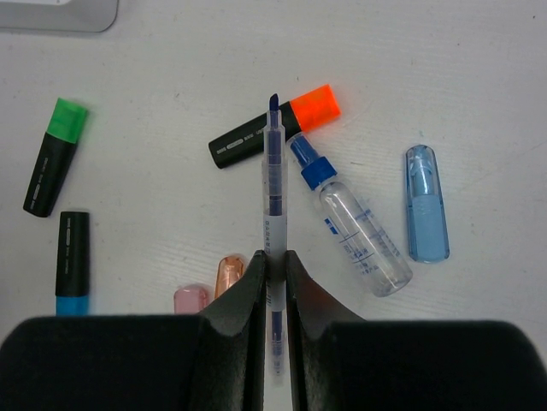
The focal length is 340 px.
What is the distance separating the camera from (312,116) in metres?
0.250

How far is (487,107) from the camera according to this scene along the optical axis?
0.802 ft

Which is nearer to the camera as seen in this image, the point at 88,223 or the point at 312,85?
the point at 312,85

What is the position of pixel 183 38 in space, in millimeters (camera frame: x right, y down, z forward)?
(-82, -145, 282)

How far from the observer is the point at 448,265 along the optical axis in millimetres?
250

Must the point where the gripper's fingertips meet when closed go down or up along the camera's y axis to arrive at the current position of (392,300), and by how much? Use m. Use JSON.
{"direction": "down", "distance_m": 0.051}

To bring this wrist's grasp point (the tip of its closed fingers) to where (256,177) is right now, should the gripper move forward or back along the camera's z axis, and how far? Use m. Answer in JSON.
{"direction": "forward", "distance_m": 0.123}

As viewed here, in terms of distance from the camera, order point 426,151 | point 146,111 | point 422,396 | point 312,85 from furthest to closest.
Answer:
1. point 146,111
2. point 312,85
3. point 426,151
4. point 422,396

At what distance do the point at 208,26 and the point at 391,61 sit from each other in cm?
15.2

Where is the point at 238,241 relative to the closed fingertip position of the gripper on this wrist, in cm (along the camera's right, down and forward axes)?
(-3.2, 0.7, 12.6)

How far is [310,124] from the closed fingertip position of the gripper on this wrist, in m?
0.135

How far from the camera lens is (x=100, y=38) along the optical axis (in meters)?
0.294

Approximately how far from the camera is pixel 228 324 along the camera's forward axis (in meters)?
0.073

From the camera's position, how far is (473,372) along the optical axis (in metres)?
0.030

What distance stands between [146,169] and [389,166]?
0.658 ft

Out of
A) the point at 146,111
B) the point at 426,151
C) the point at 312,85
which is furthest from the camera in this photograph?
the point at 146,111

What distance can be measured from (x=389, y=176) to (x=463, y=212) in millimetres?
60

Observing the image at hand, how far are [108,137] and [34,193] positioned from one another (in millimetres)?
81

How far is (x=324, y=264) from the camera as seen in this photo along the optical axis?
10.40 inches

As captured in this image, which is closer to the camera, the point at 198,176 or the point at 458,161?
the point at 458,161

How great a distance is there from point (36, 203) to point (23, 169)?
4.3cm

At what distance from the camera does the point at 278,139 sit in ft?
0.414

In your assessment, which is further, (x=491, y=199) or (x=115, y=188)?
(x=115, y=188)

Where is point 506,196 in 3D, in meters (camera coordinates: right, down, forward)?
(0.165, -0.010, 0.243)

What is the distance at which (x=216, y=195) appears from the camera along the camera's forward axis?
0.278 meters

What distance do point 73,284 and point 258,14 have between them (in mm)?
274

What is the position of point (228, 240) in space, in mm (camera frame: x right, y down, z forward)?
(-42, 24, 276)
